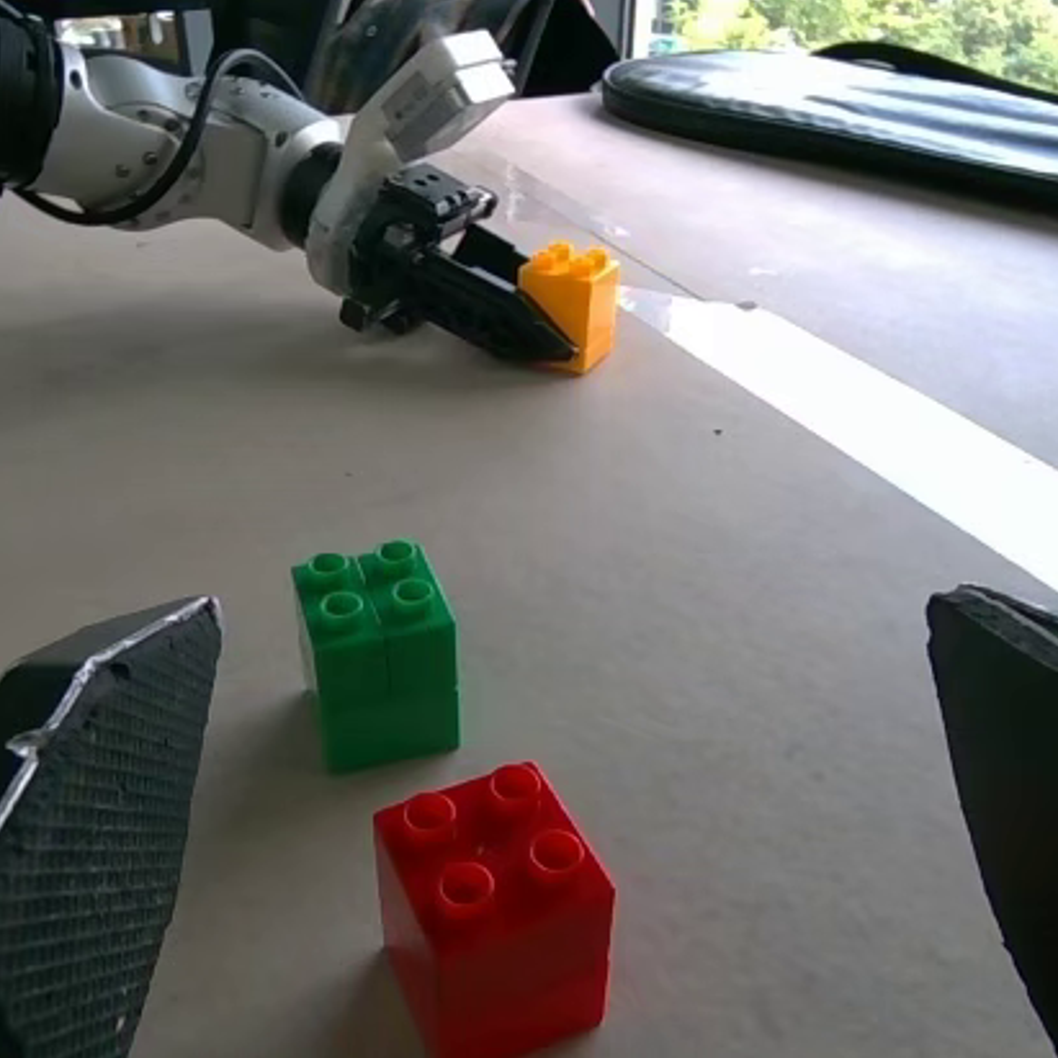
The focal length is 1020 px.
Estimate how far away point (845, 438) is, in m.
0.356
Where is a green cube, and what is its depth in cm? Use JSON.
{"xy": [377, 649], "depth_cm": 21.5}
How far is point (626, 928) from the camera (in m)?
0.195
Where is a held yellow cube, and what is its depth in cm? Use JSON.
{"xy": [575, 302], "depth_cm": 38.7}
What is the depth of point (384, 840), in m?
0.169
